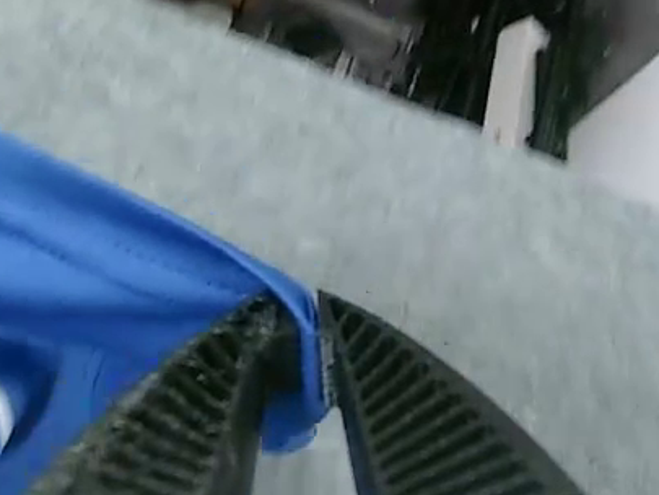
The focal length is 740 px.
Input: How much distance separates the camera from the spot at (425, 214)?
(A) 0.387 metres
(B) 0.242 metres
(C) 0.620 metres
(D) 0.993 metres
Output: A
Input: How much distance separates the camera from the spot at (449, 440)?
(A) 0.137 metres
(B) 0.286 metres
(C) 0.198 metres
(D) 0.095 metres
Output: D
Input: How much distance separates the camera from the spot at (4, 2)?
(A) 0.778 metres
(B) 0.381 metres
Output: B
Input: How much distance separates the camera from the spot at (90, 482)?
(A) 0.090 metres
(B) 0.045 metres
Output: A
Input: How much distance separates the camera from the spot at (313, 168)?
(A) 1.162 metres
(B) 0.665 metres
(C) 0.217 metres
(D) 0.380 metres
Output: D
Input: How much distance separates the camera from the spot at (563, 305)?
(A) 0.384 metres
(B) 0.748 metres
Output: A
